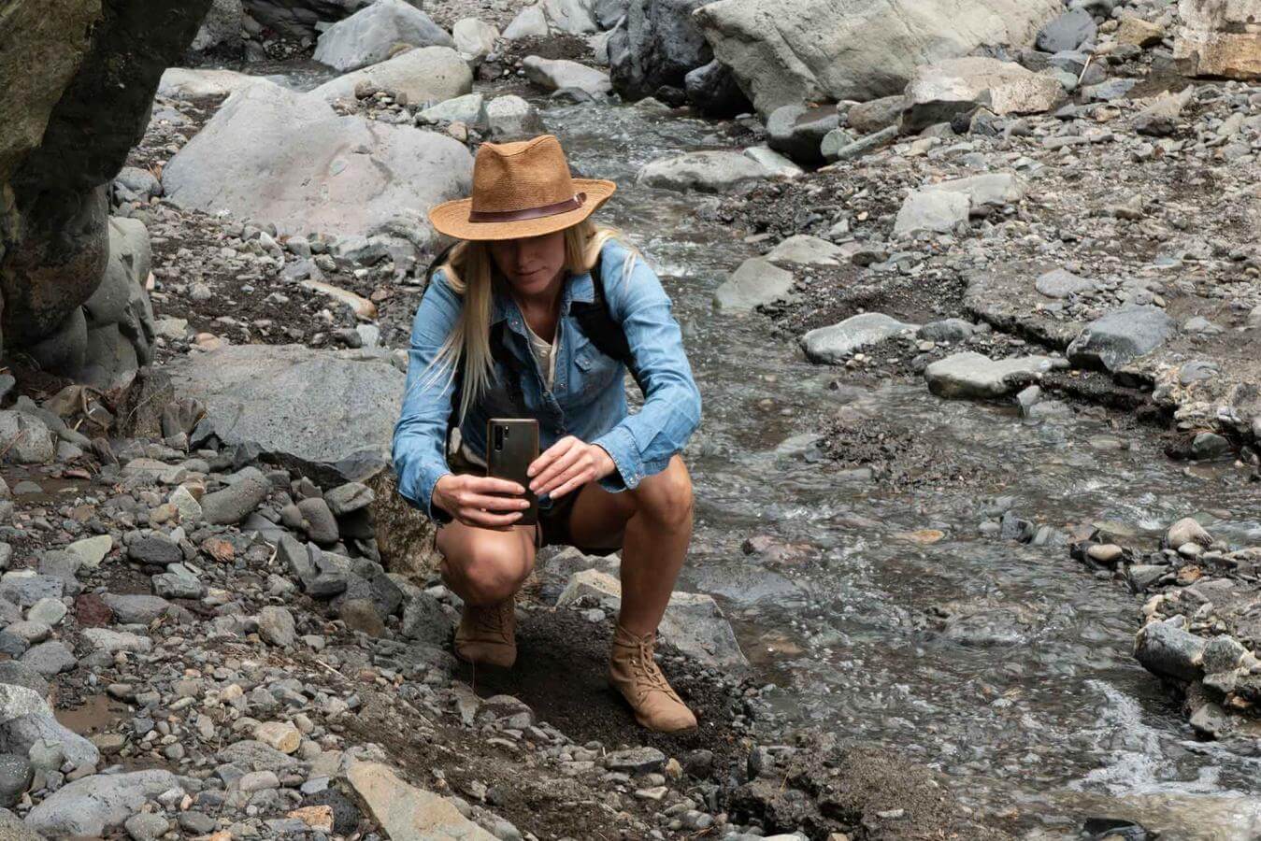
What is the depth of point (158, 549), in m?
4.137
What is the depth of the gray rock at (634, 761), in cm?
390.2
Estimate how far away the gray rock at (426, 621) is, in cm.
447.7
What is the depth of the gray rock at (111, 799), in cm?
280.1
